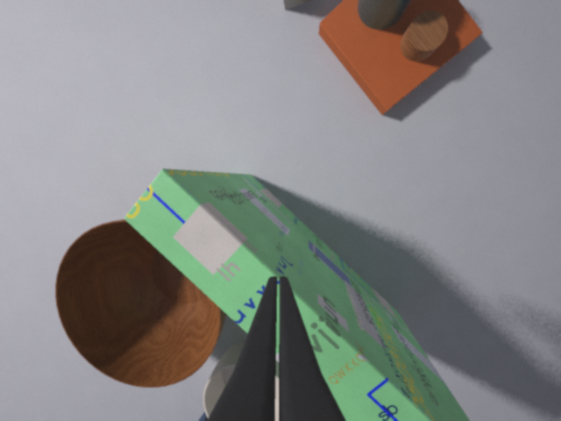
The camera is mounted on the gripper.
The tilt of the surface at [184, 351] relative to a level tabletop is 70 deg.
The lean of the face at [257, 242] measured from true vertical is 0 deg.
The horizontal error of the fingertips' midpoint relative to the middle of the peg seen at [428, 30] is 21.6cm.
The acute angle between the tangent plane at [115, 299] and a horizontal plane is 62 deg.
